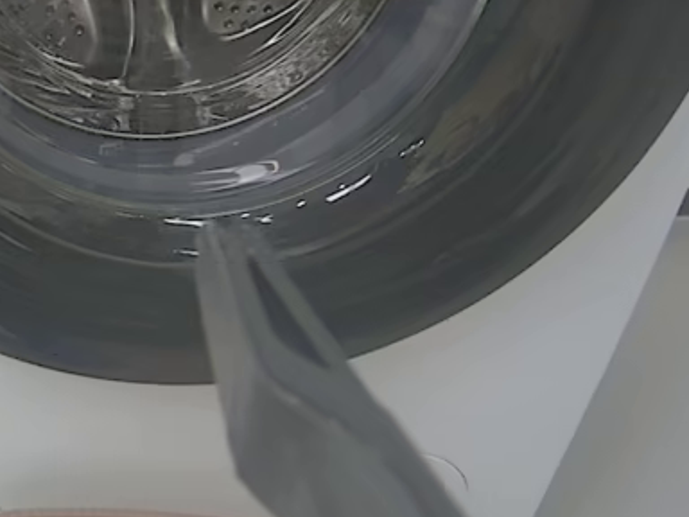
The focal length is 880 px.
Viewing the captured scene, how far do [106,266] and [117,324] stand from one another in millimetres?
35

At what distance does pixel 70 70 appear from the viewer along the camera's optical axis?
49.2cm

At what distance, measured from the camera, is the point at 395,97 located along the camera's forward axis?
1.732 feet

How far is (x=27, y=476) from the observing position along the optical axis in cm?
60.0

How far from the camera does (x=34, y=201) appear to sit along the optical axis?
47.4 cm

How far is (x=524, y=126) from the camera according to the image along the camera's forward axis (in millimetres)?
497

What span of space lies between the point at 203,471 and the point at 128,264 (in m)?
0.203

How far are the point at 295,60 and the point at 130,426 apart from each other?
26.4cm

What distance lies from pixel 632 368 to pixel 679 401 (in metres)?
0.051

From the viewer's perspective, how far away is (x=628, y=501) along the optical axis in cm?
90.5

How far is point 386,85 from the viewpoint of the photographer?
531 mm

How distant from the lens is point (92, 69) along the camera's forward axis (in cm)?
49.8

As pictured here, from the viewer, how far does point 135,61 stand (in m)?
0.504

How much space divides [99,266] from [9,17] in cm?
15.0

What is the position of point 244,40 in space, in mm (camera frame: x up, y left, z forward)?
(126, 55, 519)

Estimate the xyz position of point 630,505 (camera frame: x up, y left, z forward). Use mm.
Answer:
(-213, -235, 901)

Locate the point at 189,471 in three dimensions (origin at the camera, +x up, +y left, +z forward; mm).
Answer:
(-150, 106, 630)

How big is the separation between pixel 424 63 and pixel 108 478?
0.346 metres
